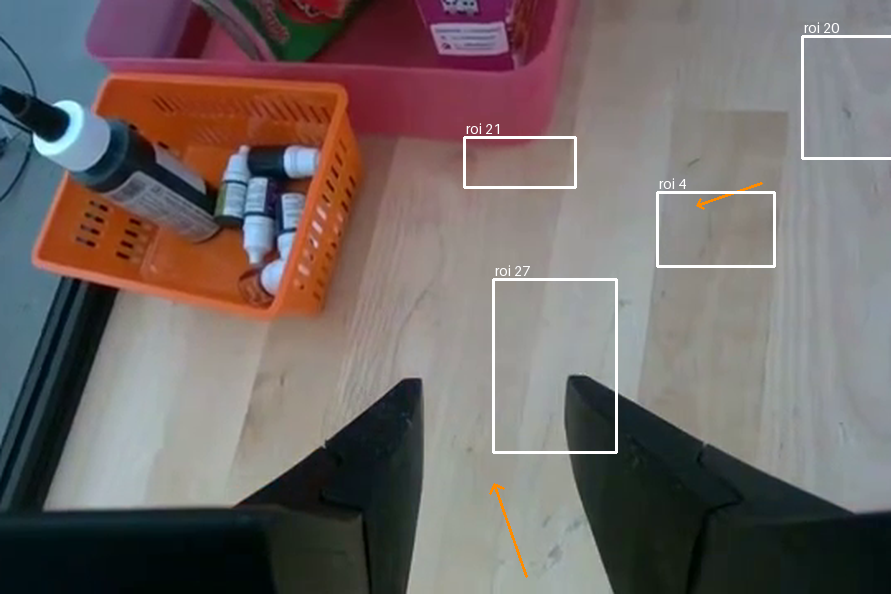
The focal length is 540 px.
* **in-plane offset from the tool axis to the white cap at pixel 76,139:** left 17 cm; up 4 cm
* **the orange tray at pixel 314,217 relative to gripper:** left 7 cm; up 1 cm; forward 14 cm
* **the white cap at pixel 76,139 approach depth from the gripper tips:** 14 cm
